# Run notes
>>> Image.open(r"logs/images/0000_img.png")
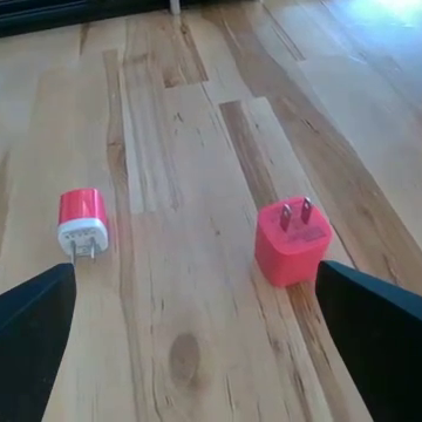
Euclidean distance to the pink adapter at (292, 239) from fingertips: 4.3 inches
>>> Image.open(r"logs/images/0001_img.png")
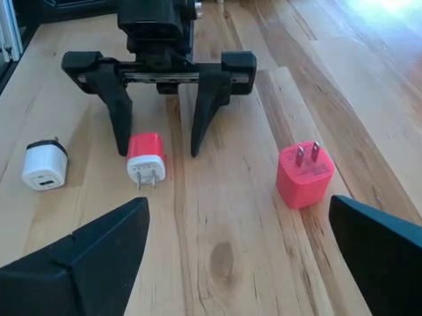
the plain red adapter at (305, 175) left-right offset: right 2.0 inches
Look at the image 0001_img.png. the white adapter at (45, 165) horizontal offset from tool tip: left 6.2 inches
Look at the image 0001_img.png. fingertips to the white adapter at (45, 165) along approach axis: 5.0 inches
